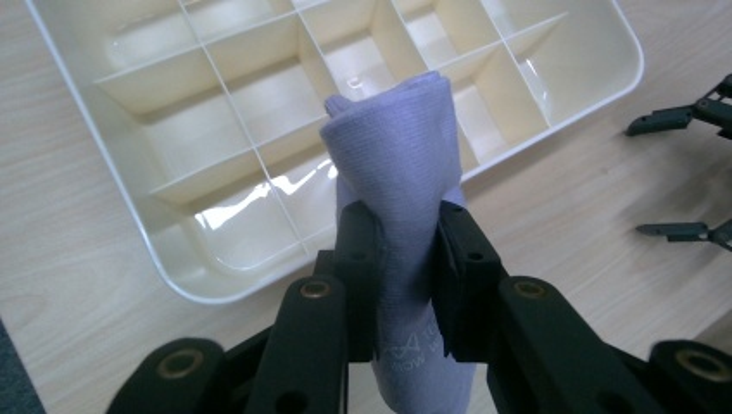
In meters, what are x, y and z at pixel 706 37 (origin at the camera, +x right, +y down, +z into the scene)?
(0.315, -0.156, 0.343)

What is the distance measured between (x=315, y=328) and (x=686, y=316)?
1.204 feet

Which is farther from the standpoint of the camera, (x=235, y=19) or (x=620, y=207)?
(x=620, y=207)

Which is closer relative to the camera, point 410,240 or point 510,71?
point 410,240

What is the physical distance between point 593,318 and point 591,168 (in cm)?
11.8

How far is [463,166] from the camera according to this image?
239 millimetres

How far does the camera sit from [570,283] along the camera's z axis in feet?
0.928

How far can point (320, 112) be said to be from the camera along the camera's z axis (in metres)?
0.258

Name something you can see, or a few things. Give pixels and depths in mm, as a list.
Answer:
- cloth (406, 199): 89 mm

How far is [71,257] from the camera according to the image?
21.6cm

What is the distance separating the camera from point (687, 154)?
322 millimetres

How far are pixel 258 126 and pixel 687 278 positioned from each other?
360 mm

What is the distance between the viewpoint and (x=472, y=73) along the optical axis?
0.917 ft

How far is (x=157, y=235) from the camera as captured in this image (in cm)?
16.9

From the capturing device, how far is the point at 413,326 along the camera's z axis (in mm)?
95

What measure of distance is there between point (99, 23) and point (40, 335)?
187mm

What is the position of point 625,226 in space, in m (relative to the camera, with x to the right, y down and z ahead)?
(0.211, 0.017, 0.300)
